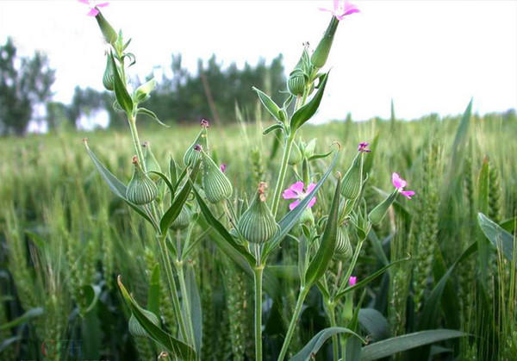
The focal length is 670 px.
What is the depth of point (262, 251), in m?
0.315
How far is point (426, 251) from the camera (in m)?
0.425
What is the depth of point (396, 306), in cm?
40.0
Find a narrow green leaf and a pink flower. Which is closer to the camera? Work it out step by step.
Narrow green leaf: pixel (326, 241), depth ≈ 29.8 cm
Pink flower: pixel (299, 194), depth ≈ 33.6 cm
Comparison: 29.8 < 33.6
Closer: narrow green leaf
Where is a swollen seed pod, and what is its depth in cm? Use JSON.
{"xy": [258, 220], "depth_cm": 29.0}
